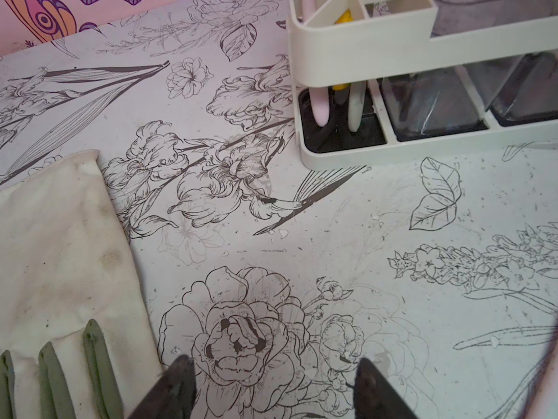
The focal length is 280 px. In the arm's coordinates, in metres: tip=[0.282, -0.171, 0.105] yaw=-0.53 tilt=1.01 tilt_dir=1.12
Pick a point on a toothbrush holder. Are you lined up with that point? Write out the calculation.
Toothbrush holder: pixel (452, 38)
Spot straight below the gripper: (292, 381)
Gap right in the picture ≈ 0.097 m
Gap up in the picture ≈ 0.146 m
Picture right, in the arm's axes = (cos(yaw), sin(yaw)) = (cos(-0.53), sin(-0.53)) = (0.863, -0.506)
Picture up, in the arm's axes = (-sin(yaw), cos(yaw)) = (0.506, 0.863)
Move = gap right × picture right + gap up × picture up = 0.097 × (0.863, -0.506) + 0.146 × (0.506, 0.863) = (0.158, 0.077) m
Target = tip + move = (0.282, -0.171) + (0.158, 0.077) = (0.440, -0.094) m
Length of the move = √(0.158² + 0.077²) = 0.176 m
Lined up (within 0.02 m)? 0.176 ≥ 0.02, so no
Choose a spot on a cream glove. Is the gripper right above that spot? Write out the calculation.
Cream glove: pixel (49, 249)
Spot straight below the gripper: (292, 381)
Gap right in the picture ≈ -0.193 m
Gap up in the picture ≈ 0.088 m
Picture right, in the arm's axes = (cos(yaw), sin(yaw)) = (cos(-0.53), sin(-0.53)) = (0.863, -0.506)
Picture up, in the arm's axes = (-sin(yaw), cos(yaw)) = (0.506, 0.863)
Move = gap right × picture right + gap up × picture up = -0.193 × (0.863, -0.506) + 0.088 × (0.506, 0.863) = (-0.122, 0.174) m
Target = tip + move = (0.282, -0.171) + (-0.122, 0.174) = (0.160, 0.003) m
Length of the move = √((-0.122)² + 0.174²) = 0.213 m
Lined up (within 0.02 m)? 0.213 ≥ 0.02, so no
